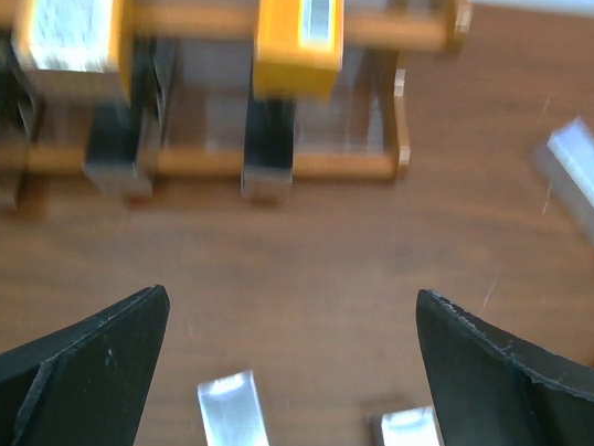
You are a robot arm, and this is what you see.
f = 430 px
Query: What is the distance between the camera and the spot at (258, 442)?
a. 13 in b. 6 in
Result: a
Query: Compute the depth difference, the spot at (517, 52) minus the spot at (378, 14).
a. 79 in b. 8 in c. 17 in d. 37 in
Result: b
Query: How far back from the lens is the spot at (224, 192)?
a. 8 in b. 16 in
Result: b
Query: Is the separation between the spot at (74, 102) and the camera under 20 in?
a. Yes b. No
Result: a
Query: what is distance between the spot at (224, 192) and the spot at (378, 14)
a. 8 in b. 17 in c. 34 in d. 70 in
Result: a
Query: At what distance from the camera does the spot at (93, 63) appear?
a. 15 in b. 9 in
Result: b
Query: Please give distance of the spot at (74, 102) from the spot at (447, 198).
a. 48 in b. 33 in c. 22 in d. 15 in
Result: d
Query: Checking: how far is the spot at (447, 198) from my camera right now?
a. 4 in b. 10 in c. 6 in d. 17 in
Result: d
